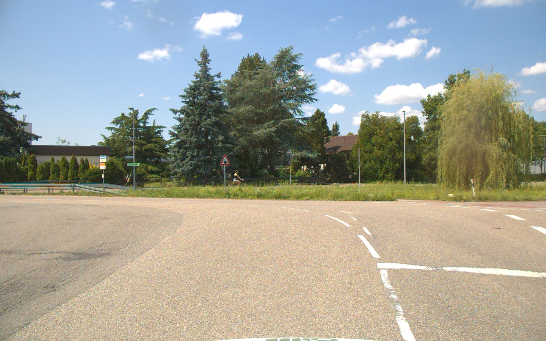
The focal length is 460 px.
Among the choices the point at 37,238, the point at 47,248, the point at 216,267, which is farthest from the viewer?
the point at 37,238

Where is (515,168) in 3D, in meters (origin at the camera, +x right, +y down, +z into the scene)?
(18.54, 0.05, 35.82)

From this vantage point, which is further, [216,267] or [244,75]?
[244,75]

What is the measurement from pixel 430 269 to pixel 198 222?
7.14 m

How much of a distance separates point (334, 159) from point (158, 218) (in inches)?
2031

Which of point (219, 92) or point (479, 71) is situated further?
point (219, 92)

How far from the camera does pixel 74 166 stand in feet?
149

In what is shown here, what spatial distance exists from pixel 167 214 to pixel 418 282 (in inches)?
415

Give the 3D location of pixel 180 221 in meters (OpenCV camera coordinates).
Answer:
(-2.76, 1.46, 13.06)

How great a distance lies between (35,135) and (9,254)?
46.6m

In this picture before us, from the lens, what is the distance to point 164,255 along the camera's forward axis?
318 inches

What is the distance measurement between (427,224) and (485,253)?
4206mm

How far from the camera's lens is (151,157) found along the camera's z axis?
7333cm

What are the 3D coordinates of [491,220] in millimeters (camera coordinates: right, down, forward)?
(6228, 1459, 13344)

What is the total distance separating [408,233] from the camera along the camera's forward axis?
35.4 feet

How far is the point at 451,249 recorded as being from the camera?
8.68 metres

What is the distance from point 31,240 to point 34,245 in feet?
2.36

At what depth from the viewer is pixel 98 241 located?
384 inches

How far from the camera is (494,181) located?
34.3m

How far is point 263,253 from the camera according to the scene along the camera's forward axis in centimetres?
818

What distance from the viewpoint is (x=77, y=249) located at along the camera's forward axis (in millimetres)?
8933

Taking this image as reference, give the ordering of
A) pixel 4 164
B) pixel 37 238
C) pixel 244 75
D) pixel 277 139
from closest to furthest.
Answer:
pixel 37 238, pixel 4 164, pixel 277 139, pixel 244 75

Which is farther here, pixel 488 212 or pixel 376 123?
pixel 376 123
